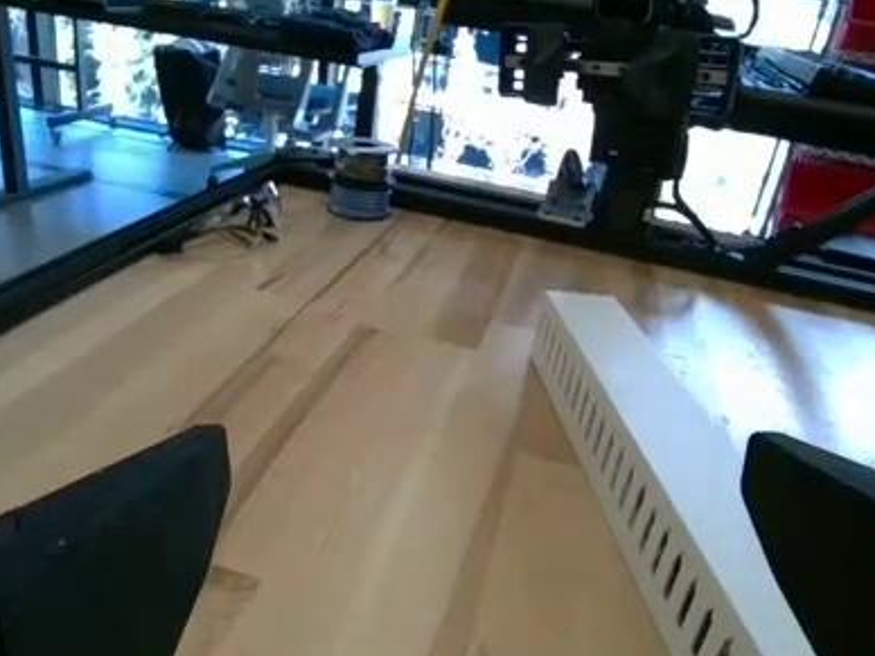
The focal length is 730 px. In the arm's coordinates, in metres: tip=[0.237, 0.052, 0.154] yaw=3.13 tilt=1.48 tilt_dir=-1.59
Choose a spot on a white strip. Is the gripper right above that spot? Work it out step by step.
White strip: pixel (661, 463)
Going straight down, the gripper lands: below the picture
Gap right in the picture ≈ 0.110 m
Gap up in the picture ≈ 0.184 m
Picture right, in the arm's axes = (cos(yaw), sin(yaw)) = (cos(3.13), sin(3.13)) = (-1.000, 0.012)
Picture up, in the arm's axes = (-sin(yaw), cos(yaw)) = (-0.012, -1.000)
Move = gap right · picture right + gap up · picture up = 0.110 · (-1.000, 0.012) + 0.184 · (-0.012, -1.000) = (-0.112, -0.183) m
Goal = tip + move = (0.237, 0.052) + (-0.112, -0.183) = (0.125, -0.131) m
Length of the move = √((-0.112)² + (-0.183)²) = 0.215 m
Lined up (within 0.02 m)? 0.215 ≥ 0.02, so no
